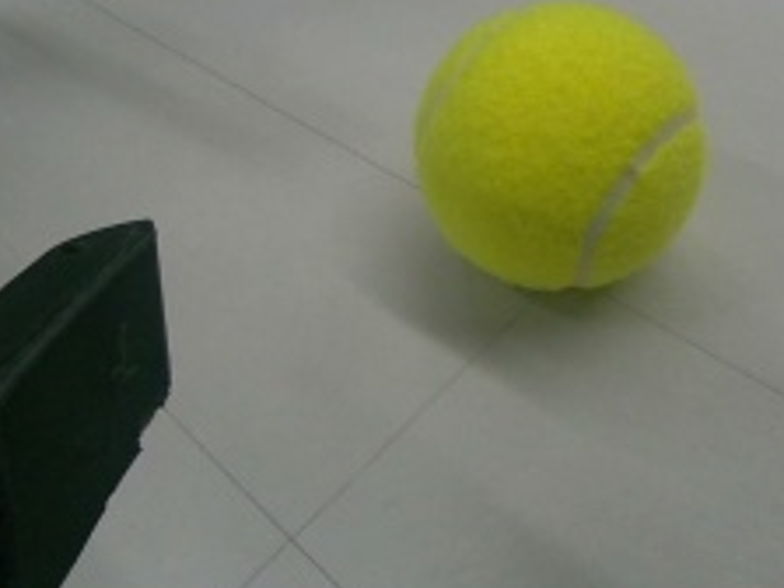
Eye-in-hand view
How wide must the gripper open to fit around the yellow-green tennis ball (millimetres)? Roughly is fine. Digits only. 61
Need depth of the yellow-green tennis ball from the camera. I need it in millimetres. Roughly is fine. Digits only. 150
